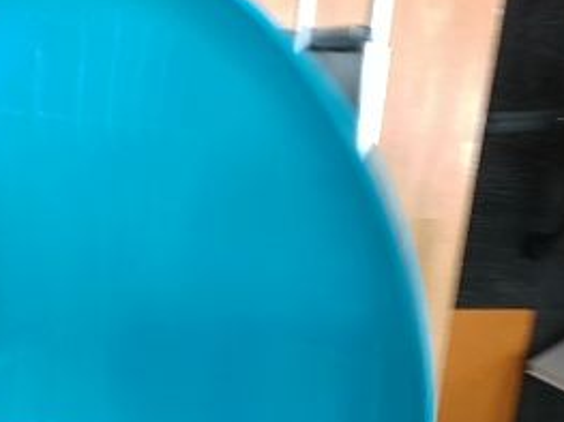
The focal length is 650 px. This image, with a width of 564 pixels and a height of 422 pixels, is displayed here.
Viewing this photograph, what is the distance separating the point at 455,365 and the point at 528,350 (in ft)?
0.78

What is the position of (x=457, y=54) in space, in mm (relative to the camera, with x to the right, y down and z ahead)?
(95, -85, 356)

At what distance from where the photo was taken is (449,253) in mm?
380

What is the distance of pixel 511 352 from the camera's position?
1.56 metres

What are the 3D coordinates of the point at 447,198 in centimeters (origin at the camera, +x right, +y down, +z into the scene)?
(9.4, -0.7, 37.2)

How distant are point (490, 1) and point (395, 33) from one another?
0.07 meters

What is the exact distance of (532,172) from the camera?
1474mm

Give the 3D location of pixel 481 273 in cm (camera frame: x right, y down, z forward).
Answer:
(44.6, 13.9, 146.0)

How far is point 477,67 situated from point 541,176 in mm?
1226

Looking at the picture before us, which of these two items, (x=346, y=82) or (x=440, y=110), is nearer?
(x=346, y=82)

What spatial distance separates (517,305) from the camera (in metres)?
1.54

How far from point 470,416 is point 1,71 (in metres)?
1.53

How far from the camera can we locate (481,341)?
4.918 feet

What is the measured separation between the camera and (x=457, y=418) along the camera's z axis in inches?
59.13

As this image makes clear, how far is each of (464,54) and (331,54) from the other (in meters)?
0.17

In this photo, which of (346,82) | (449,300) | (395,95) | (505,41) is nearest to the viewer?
(346,82)

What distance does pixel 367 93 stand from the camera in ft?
0.60

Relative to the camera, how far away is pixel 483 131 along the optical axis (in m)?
1.28

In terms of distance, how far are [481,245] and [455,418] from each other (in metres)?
0.41

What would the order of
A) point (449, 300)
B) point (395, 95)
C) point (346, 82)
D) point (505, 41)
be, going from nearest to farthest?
point (346, 82) < point (395, 95) < point (449, 300) < point (505, 41)

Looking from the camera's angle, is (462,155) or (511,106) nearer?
(462,155)

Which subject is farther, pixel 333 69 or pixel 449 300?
pixel 449 300

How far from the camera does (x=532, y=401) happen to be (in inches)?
64.03
